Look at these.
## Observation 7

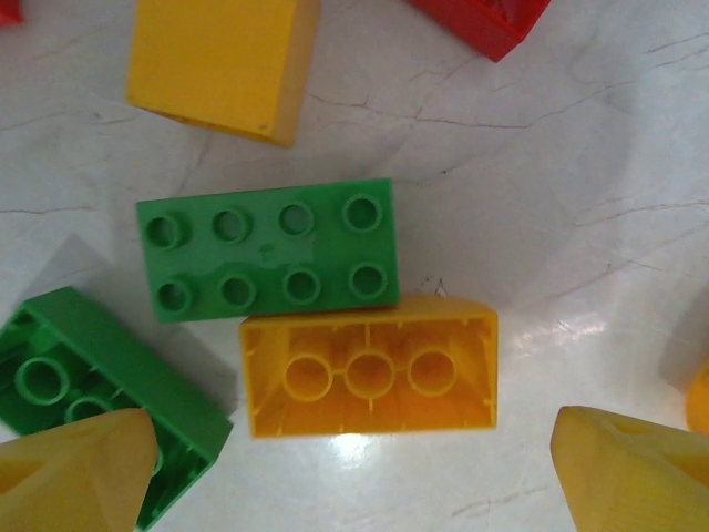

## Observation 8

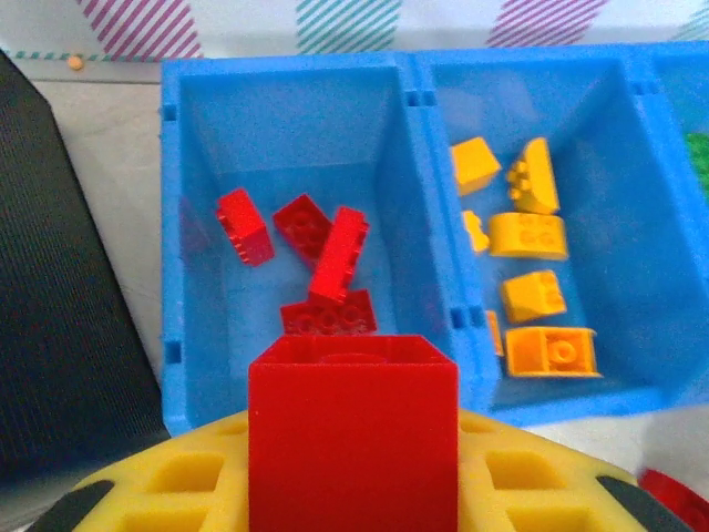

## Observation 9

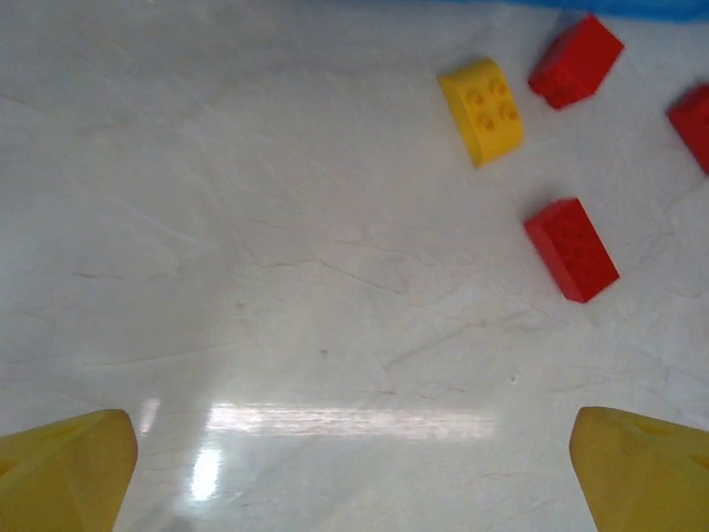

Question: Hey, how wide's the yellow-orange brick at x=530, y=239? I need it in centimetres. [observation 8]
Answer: 3.5 cm

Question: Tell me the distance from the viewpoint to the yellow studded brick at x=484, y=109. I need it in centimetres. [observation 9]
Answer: 26.4 cm

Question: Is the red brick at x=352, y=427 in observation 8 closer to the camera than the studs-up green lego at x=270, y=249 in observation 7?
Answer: yes

